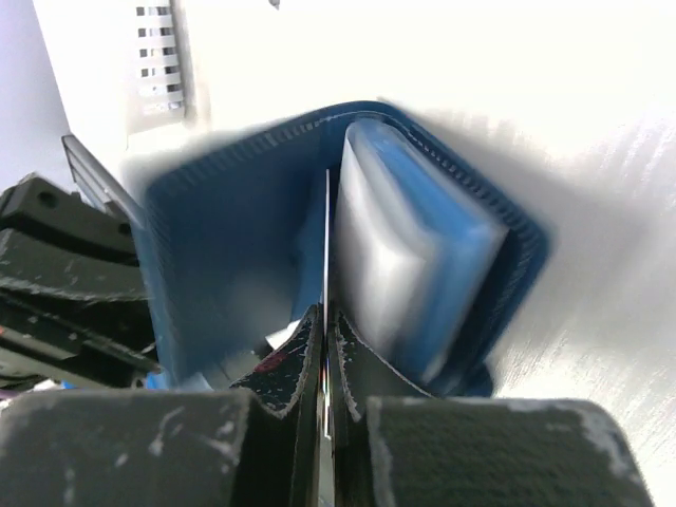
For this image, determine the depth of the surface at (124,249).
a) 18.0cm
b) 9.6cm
a) 18.0cm
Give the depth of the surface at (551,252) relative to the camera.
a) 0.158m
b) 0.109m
b) 0.109m
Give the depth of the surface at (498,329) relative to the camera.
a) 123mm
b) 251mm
a) 123mm
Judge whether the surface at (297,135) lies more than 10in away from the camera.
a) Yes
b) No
b) No
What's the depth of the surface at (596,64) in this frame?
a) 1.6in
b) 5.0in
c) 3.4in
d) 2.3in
c) 3.4in
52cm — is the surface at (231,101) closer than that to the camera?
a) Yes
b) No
a) Yes
